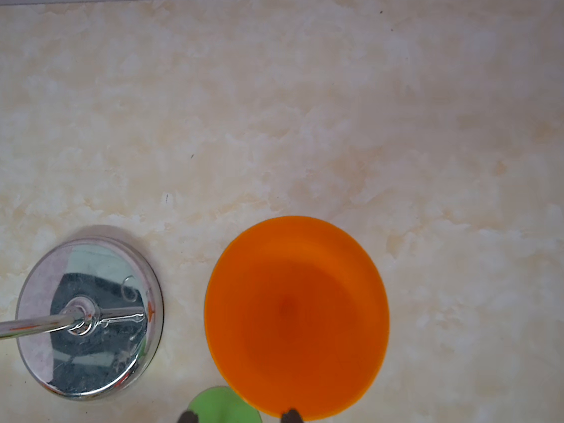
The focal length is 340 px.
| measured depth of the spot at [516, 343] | 12 inches. |
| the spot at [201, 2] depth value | 15 inches. |
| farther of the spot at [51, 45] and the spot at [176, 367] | The spot at [51, 45]. |
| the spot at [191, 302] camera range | 12 inches. |
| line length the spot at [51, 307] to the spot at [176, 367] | 5 inches. |
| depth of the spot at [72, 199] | 13 inches. |
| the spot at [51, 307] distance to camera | 11 inches. |
